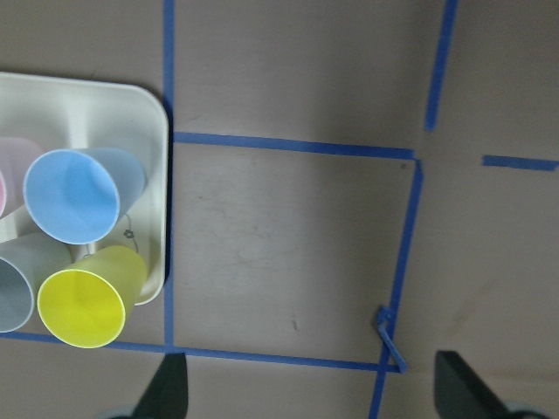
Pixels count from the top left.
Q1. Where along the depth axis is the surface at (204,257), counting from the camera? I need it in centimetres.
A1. 42.0 cm

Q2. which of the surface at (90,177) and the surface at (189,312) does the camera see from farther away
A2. The surface at (189,312)

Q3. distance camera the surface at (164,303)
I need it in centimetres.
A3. 43.7 cm

